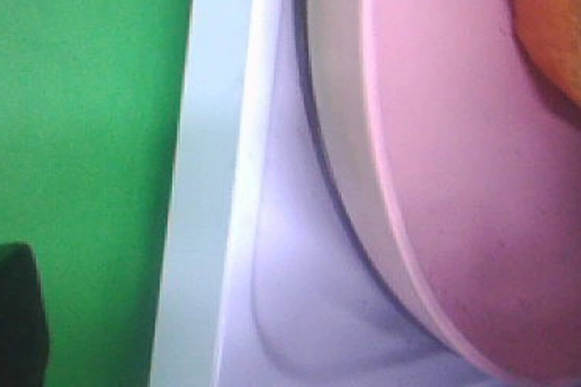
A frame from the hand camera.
(1) Should the TCP slide left or right to align with the pink plate at (481,185)?
Solution: Right
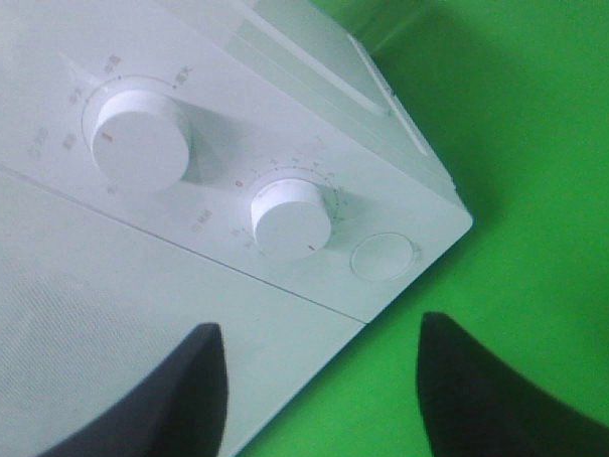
(2) Should the TCP slide left or right to align with the white knob at (140,146)?
Solution: Left
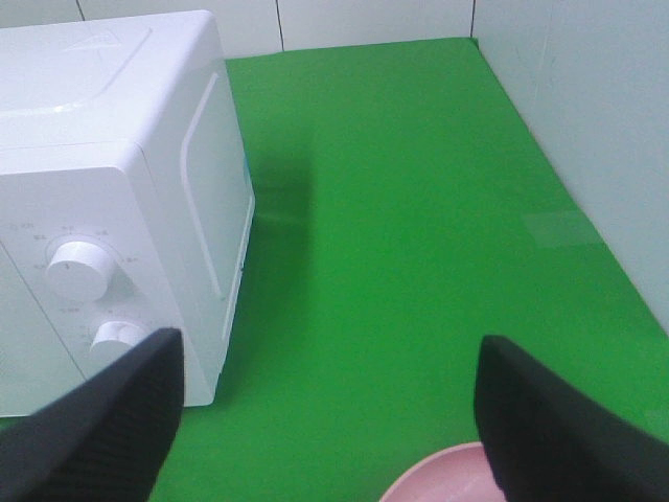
(3) Should the TCP slide left or right to align with the white knob at (79,271)?
Solution: Left
